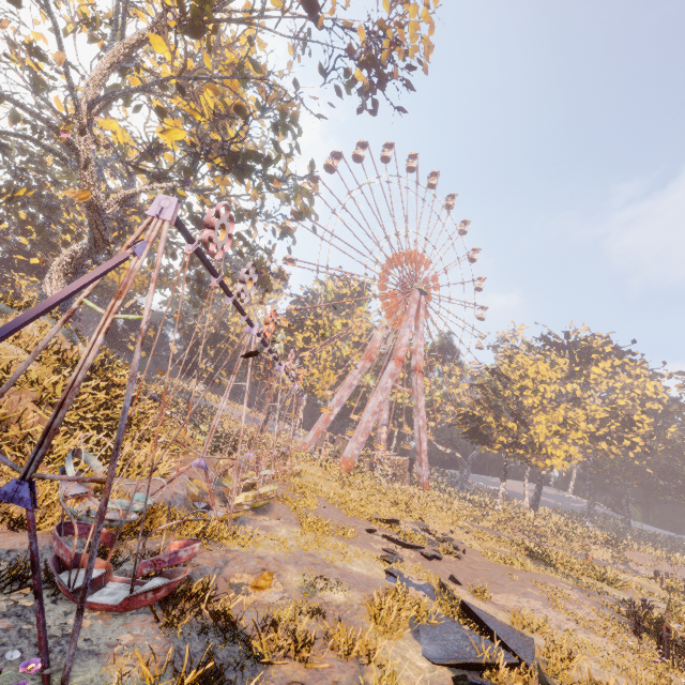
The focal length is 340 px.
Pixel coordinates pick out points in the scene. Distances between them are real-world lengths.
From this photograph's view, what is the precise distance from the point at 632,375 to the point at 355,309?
5778cm

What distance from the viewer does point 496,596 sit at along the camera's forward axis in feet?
38.2

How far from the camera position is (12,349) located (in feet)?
39.4

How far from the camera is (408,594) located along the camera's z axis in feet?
29.2

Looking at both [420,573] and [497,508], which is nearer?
[420,573]

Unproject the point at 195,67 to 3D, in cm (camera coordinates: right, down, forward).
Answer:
(-765, -1428, 1781)

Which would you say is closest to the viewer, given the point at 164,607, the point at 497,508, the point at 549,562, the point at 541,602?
the point at 164,607

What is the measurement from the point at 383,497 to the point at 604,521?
77023 mm

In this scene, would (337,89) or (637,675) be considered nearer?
(637,675)

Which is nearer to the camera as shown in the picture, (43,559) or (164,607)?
(164,607)

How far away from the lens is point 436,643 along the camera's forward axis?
7.14 meters

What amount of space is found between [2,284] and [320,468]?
143ft

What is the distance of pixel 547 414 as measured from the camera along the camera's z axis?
135 feet

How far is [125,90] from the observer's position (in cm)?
1580

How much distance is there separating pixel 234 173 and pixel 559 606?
22600 millimetres

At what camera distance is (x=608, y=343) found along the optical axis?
5359cm

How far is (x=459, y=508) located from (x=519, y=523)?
6.29m

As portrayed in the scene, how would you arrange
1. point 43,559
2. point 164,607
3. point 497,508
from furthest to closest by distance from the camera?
point 497,508 > point 43,559 > point 164,607

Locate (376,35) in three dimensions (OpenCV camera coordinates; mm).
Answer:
(1589, -14451, 16141)

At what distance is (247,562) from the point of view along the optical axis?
8.62 meters

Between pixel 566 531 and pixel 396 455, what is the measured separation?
2186cm

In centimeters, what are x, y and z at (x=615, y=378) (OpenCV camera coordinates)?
(5644, 740, 7069)

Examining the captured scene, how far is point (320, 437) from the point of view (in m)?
43.0
